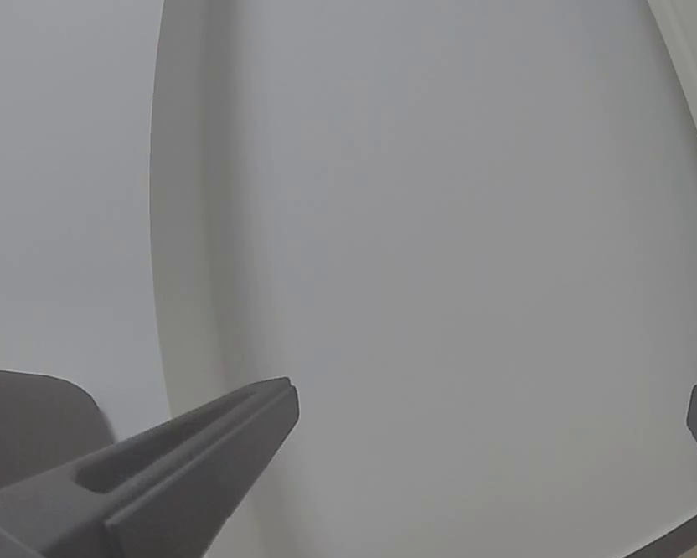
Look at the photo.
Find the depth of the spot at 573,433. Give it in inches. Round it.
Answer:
34
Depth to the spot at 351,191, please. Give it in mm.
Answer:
900
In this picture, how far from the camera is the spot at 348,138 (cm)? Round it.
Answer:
91
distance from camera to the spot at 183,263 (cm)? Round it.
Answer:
74
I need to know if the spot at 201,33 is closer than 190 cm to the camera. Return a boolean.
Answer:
true
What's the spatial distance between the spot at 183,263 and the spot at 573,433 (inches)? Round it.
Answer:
33
